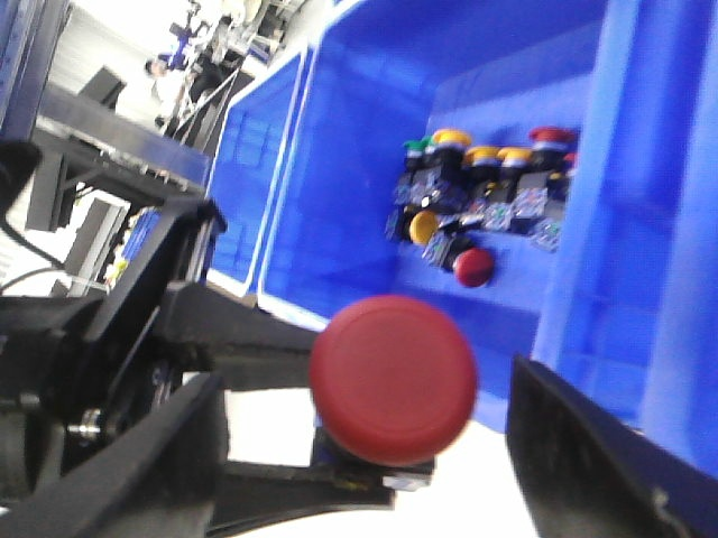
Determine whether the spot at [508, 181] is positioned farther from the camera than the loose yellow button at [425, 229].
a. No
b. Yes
a
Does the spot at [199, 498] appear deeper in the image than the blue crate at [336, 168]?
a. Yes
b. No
b
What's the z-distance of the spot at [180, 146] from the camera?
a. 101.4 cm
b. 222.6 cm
a
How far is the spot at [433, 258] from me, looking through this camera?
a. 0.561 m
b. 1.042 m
a
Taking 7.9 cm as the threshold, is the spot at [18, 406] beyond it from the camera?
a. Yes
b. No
a
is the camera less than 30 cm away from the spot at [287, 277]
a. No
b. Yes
a
